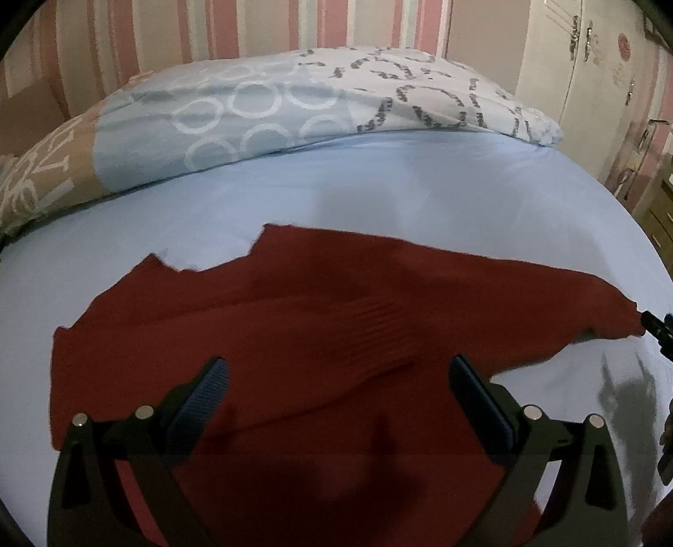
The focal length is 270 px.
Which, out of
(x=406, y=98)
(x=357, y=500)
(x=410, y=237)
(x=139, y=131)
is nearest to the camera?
(x=357, y=500)

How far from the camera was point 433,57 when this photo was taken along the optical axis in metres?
0.632

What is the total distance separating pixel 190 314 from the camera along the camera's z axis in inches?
8.52

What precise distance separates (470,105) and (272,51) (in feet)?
3.347

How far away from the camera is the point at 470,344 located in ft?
0.676

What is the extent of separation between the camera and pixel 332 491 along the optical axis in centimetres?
13.3

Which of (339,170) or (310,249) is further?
(339,170)

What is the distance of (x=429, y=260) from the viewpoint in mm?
267

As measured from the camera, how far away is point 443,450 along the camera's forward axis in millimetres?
150

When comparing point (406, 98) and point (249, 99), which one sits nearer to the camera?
point (249, 99)

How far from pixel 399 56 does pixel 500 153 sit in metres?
0.417

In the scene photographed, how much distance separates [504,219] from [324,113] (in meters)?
0.334

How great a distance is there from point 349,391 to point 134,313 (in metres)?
0.222

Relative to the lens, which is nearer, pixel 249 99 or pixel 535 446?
pixel 535 446

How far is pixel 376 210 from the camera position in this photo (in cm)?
32.7

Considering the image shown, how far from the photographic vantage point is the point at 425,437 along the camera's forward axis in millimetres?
158

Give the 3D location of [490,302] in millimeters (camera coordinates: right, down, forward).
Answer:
(152, 28, 235)

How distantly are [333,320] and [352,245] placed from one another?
89 millimetres

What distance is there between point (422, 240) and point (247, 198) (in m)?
0.234

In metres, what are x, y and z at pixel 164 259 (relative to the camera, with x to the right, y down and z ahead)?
(-0.205, -0.018, 0.275)

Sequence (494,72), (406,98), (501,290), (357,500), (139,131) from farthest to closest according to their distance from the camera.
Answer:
1. (494,72)
2. (406,98)
3. (139,131)
4. (501,290)
5. (357,500)

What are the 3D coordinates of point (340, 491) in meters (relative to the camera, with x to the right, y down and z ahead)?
(0.003, 0.142, 0.133)

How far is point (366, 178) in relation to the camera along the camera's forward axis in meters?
0.375
